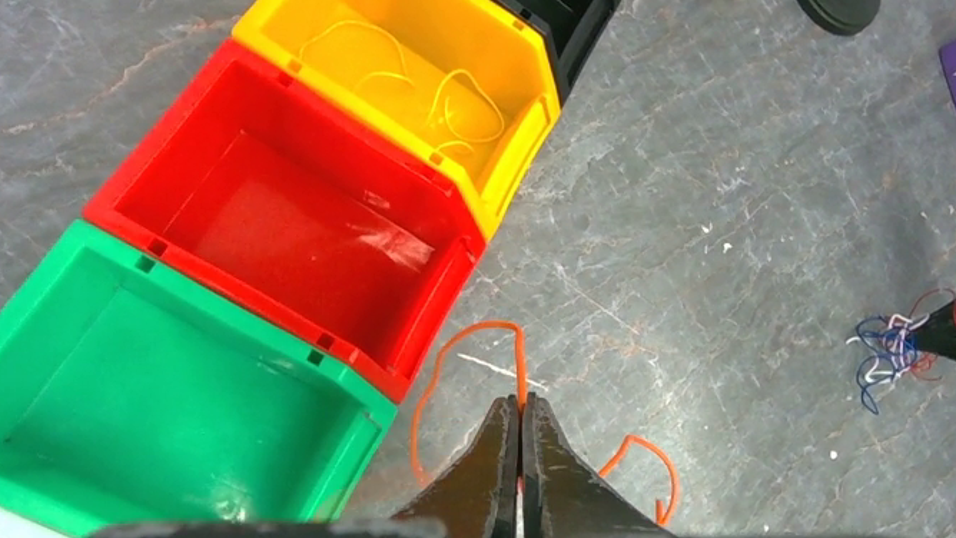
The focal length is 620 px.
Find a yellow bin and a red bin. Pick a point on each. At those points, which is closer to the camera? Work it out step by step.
Yellow bin: at (415, 53), depth ≈ 44.0 cm
Red bin: at (276, 201), depth ≈ 39.0 cm
Compare the depths: 39.0 < 44.0
Answer: red bin
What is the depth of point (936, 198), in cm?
64.7
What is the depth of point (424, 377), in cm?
40.9
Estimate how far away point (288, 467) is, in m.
0.366
